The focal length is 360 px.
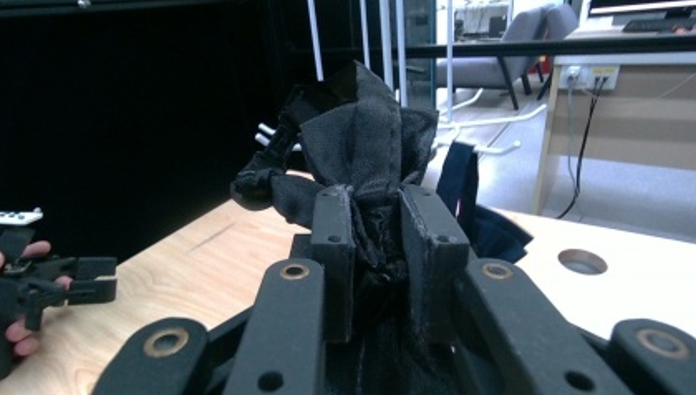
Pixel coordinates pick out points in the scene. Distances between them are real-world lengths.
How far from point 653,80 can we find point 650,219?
25.67 inches

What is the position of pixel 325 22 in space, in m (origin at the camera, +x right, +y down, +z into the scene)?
(-0.082, -0.640, 1.314)

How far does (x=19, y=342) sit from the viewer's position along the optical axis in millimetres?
363

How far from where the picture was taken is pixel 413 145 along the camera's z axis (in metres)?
0.127

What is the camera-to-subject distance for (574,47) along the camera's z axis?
1.058 m

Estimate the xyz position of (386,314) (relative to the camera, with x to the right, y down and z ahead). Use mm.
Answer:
(10, 30, 92)

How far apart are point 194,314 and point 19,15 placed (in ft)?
2.855

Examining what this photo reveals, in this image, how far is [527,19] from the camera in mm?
2922

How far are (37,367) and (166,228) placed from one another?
0.874m

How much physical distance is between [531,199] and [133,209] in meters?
1.697

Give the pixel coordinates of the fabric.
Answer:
(360, 148)

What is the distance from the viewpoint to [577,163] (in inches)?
55.45

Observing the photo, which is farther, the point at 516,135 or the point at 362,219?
the point at 516,135

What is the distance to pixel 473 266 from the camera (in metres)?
0.073

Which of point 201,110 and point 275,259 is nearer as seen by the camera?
point 275,259

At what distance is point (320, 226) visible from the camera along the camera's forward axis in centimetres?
8.3

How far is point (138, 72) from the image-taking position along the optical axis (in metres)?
1.041

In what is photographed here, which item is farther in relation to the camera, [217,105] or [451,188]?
[217,105]
